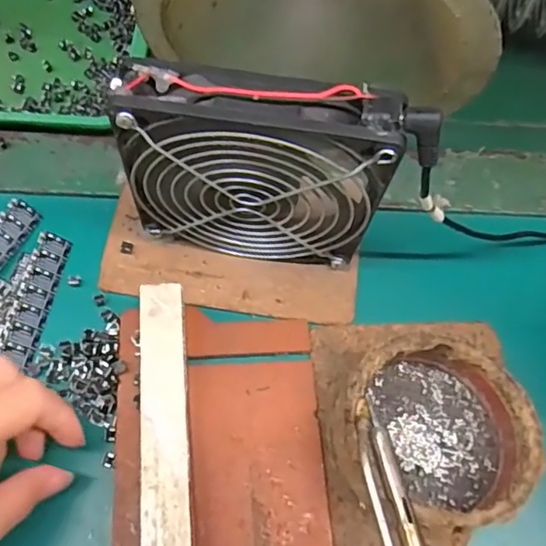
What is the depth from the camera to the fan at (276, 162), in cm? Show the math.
Opposite edges: (107, 104), (406, 143)
Real span across the line of sight ≈ 14.7 cm
Span in the image = √((406 − 107)² + (143 − 104)²) = 302 px
Focal length ≈ 560 px
Depth = focal length × real span / span in the image = 560 × 14.7 / 302 = 27.3 cm
